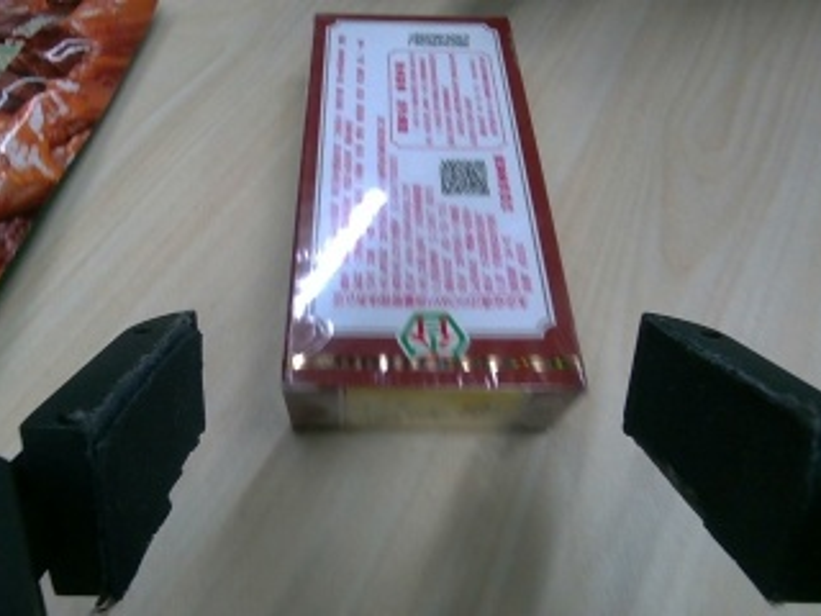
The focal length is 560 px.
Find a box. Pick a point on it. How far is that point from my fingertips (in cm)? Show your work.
Where the fingertips would meet: at (414, 345), depth ≈ 11.4 cm
Box: at (432, 340), depth ≈ 11.0 cm
Ahead = object depth − fingertip depth = 11.0 − 11.4 = -0.4 cm
Right of the fingertips ≈ 0.3 cm
Down from the fingertips ≈ -0.1 cm
Total distance = √(ahead² + right² + down²) = √((-0.4)² + 0.3² + (-0.1)²) = 0.5 cm
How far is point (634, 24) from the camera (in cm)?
20.4
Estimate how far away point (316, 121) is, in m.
0.140
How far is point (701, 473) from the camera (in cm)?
7.8
